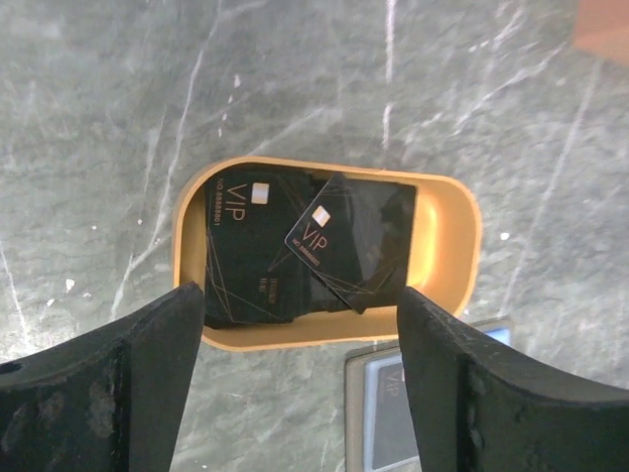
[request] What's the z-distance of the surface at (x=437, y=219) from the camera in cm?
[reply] 30.9 cm.
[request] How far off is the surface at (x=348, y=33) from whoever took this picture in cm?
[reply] 27.0 cm.
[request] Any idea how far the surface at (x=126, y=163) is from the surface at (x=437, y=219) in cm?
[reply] 20.5 cm.
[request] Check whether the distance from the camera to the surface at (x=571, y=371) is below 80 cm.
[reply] Yep.
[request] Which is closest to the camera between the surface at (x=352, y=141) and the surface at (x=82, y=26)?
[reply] The surface at (x=82, y=26).
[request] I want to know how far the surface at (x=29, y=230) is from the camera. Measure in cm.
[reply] 22.2 cm.
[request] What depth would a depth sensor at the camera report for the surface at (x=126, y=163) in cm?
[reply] 23.4 cm.
